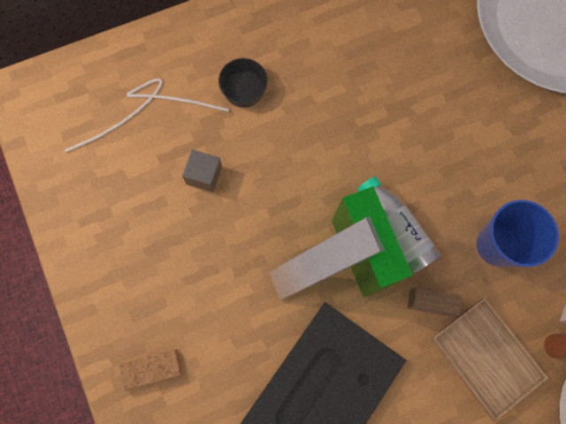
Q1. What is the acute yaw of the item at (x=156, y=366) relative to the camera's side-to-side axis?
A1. 15°.

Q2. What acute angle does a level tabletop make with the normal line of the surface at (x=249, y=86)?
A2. 90°.

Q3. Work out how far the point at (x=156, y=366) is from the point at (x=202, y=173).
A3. 25.0 cm.

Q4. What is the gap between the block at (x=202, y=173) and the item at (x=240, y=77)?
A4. 8.6 cm.

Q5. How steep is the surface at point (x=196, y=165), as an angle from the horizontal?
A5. 0°.

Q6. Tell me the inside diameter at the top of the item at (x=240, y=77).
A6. 6.5 cm.

